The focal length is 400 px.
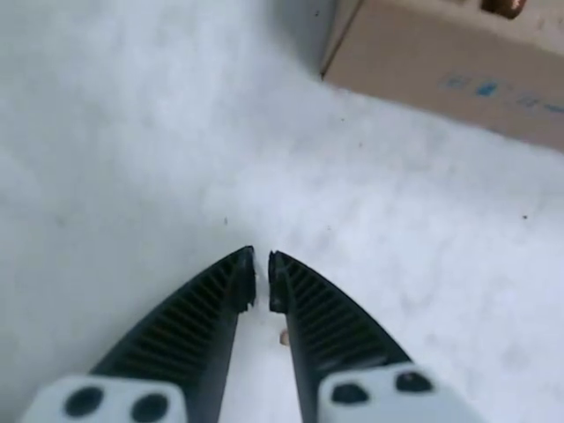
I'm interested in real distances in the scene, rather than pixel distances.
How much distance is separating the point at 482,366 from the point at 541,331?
0.032 m

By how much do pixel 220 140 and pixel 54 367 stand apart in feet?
0.364

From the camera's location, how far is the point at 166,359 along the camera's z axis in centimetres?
8.9

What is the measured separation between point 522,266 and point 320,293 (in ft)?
0.383

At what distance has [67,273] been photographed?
15.7 centimetres

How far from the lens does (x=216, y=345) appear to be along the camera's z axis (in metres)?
0.097

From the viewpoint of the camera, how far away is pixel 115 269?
0.523ft

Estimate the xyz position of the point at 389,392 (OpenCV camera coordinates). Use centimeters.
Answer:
(1.9, 3.4, 7.6)

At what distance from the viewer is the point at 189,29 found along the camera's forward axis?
17.0cm

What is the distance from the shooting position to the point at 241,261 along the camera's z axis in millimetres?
130

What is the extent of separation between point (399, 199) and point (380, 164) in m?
0.018

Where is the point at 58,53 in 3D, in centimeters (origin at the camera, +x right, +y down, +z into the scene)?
(-9.5, -6.5, 16.3)

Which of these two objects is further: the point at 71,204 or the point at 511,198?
the point at 511,198

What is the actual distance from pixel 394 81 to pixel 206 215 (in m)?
0.094

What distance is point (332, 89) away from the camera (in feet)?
0.576

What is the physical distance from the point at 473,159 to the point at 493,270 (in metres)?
0.051

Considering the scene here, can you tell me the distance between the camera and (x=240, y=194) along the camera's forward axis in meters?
0.168

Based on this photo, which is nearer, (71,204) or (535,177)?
(71,204)

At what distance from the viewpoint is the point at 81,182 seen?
160mm

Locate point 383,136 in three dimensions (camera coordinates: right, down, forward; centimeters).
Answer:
(4.1, -3.4, 17.7)
